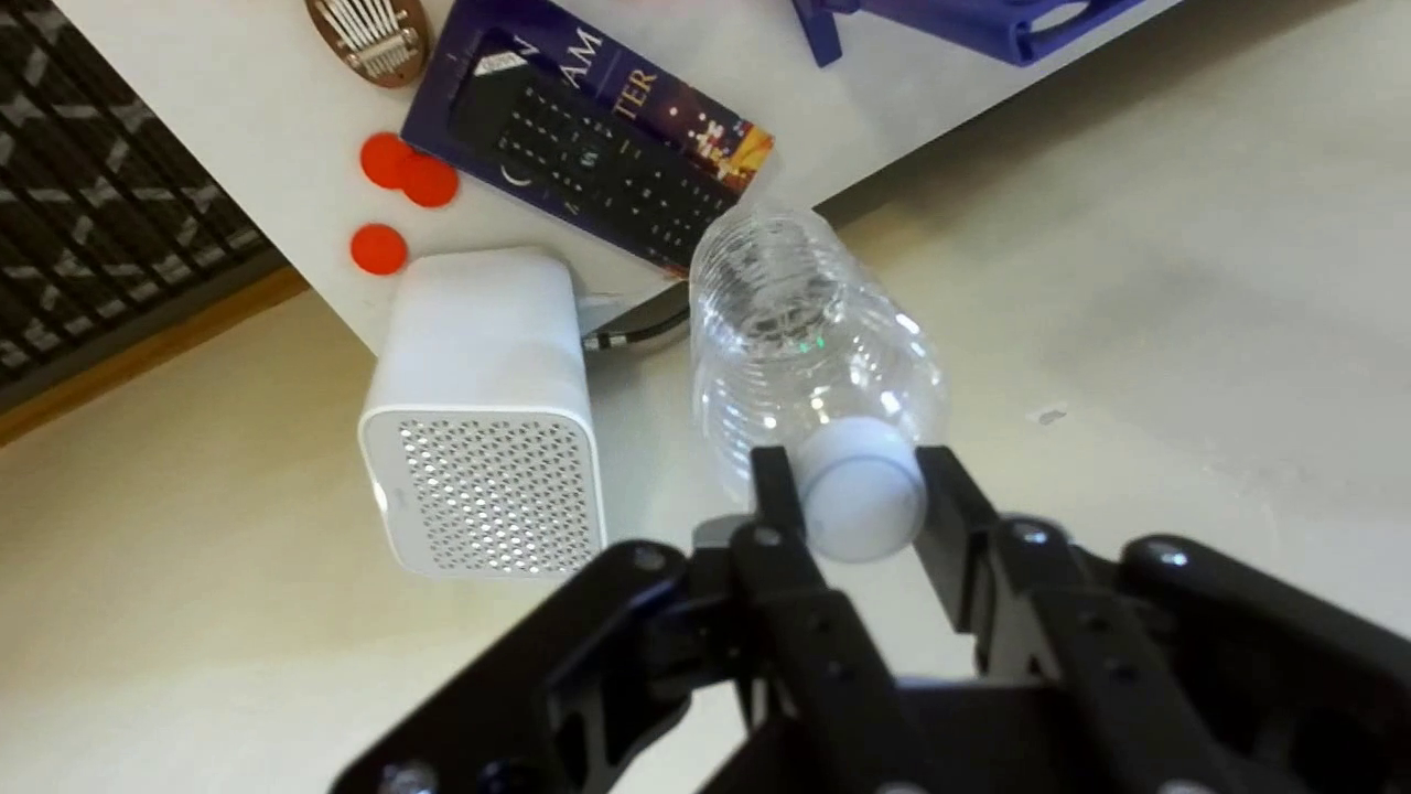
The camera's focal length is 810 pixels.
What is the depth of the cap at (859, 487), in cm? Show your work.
Physical size ≈ 2.9 cm
Edge pixels: (844, 418), (876, 558)
Size in pixels = sqrt((876 - 844)^2 + (558 - 418)^2) = 144 px
Depth = focal length * physical size / size in pixels = 810 * 2.9 / 144 = 16.3 cm
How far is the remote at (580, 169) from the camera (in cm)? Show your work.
Physical size ≈ 5.5 cm
Edge pixels: (562, 199), (615, 115)
Size in pixels = sqrt((615 - 562)^2 + (199 - 115)^2) = 99 px
Depth = focal length * physical size / size in pixels = 810 * 5.5 / 99 = 45.0 cm
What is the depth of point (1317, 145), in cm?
46.8
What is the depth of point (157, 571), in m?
0.702
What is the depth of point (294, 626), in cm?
56.6
